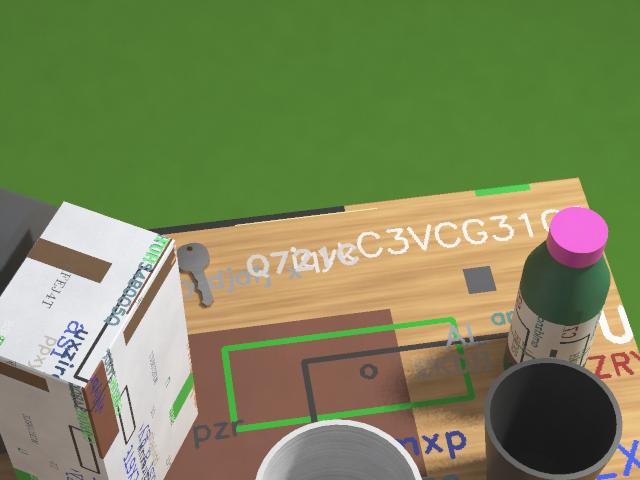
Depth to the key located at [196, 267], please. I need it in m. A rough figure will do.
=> 0.9 metres
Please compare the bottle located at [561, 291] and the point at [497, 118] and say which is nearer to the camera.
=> the bottle located at [561, 291]
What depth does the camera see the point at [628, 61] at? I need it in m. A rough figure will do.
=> 2.1 metres
